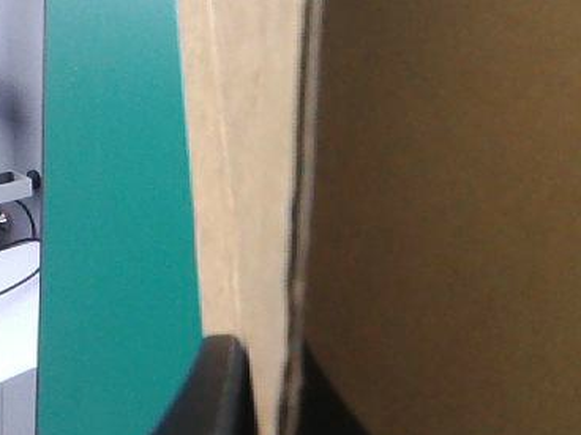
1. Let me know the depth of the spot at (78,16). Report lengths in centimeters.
38.4 centimeters.
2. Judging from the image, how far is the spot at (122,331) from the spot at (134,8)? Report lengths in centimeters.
17.3 centimeters.
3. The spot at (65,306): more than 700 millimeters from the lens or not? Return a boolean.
False
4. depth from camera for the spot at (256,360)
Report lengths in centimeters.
10.4 centimeters.
